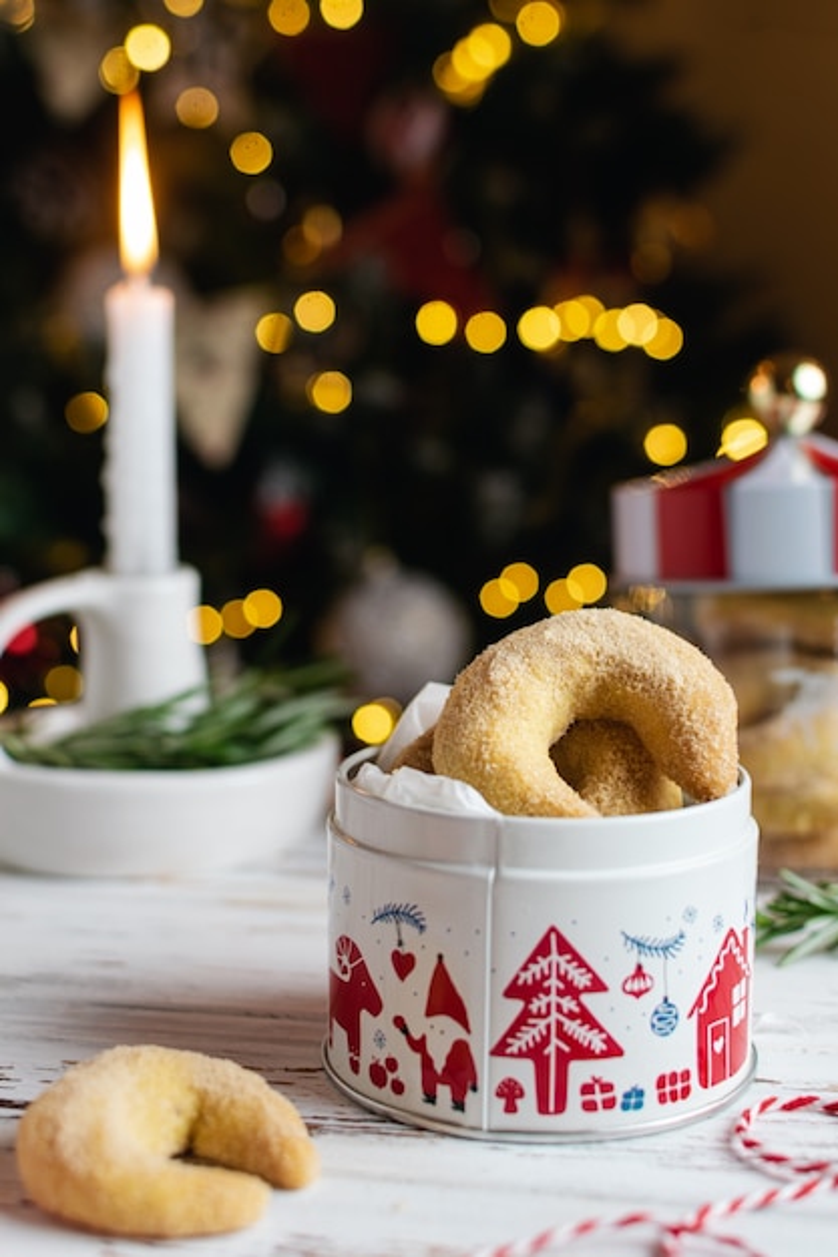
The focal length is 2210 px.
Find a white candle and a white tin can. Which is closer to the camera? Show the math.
White candle: at (139, 378), depth ≈ 75.9 cm
White tin can: at (541, 964), depth ≈ 49.5 cm
Depths: 49.5 < 75.9
Answer: white tin can
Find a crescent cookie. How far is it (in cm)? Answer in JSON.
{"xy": [141, 1139], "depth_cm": 47.1}
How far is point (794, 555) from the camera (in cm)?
69.8
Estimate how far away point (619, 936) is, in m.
0.497
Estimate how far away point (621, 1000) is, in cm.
49.8
